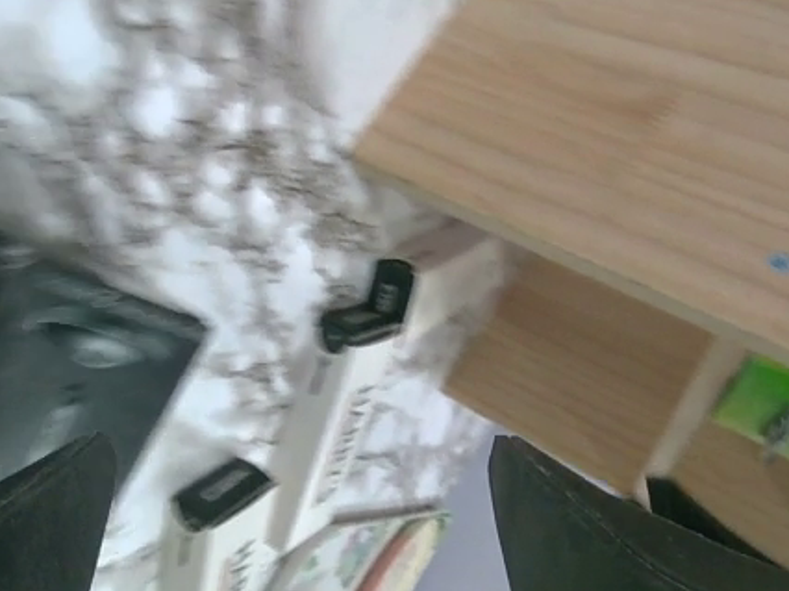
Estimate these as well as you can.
Someone facing the camera is told to glance toward the slim box at x=217, y=521. With 12 o'clock straight ahead, should they glance nearer 9 o'clock or 3 o'clock?
=> 3 o'clock
If a crop mistakenly cut the slim box at x=217, y=521 out of the photo, which half was kept, left or right?
=> right
